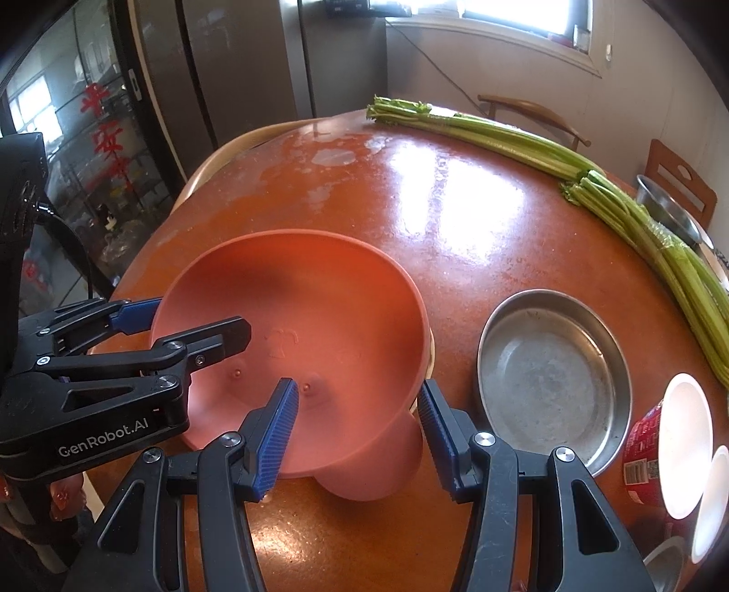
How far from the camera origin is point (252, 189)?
308mm

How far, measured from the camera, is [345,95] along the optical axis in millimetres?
780

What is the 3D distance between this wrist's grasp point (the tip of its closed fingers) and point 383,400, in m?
0.012

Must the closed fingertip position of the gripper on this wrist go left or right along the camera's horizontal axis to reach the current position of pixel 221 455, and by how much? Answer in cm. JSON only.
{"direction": "left", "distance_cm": 4.1}

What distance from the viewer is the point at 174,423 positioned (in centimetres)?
7.1

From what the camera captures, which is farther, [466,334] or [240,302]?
[466,334]

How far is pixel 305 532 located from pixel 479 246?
0.257 m

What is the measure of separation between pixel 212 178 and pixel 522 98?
1.184m

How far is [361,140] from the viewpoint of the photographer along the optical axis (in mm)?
372

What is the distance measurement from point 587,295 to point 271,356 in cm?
27.0

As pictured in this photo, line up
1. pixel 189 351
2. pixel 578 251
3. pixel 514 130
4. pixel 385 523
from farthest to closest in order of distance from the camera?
pixel 514 130
pixel 578 251
pixel 385 523
pixel 189 351

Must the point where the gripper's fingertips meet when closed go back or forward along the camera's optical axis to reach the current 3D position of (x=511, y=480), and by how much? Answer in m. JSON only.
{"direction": "back", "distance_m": 0.074}

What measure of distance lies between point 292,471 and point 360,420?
1.55 inches

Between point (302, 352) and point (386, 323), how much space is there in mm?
49

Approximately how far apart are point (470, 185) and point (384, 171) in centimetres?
10.6

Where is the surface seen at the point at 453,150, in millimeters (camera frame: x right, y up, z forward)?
(138, 239, 350)

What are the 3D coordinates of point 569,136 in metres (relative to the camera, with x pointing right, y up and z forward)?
(0.841, 0.703, 0.720)

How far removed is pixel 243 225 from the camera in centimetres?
26.6

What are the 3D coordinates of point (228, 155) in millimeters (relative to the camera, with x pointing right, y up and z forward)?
(-281, 335, 487)

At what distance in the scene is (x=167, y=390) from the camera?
6.8 cm

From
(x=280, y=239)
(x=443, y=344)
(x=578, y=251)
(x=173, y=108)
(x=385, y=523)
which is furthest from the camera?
(x=173, y=108)

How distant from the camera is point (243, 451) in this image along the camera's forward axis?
0.072m

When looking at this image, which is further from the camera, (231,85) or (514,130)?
(231,85)

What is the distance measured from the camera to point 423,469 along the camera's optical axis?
0.456 feet

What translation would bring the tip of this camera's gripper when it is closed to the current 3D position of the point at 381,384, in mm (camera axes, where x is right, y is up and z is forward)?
(9, 2, 1)

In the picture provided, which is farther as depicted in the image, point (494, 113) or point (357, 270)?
point (494, 113)

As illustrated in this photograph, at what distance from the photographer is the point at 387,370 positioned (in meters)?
0.133
